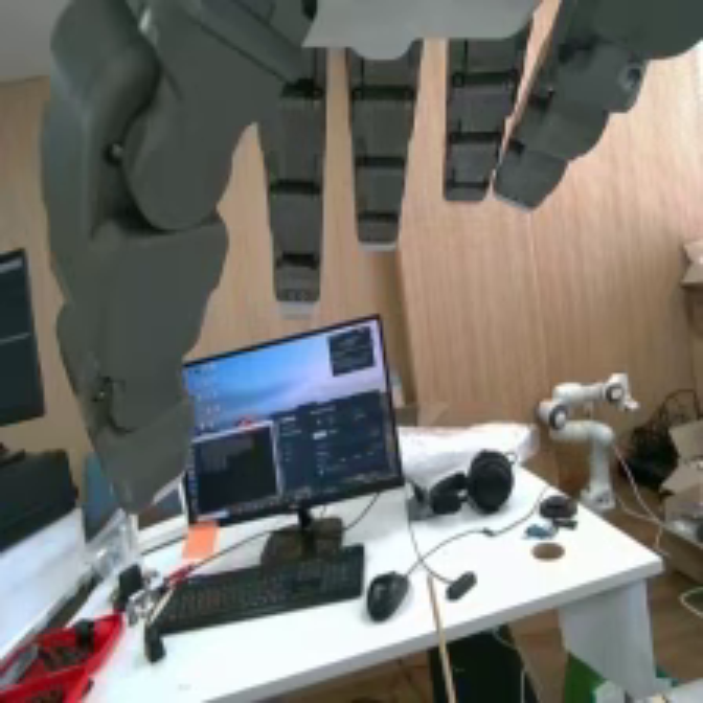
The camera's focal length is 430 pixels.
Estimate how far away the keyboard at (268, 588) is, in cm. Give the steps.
Physical size: about 42.3 cm
Edges: (165, 608), (362, 570)
Size in pixels = sqrt((362 - 165)^2 + (608 - 570)^2) = 201 px
Depth = focal length * physical size / size in pixels = 430 * 42.3 / 201 = 90.5 cm
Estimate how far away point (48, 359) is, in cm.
263.5
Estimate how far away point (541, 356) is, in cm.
270.1
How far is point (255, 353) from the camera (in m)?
1.079
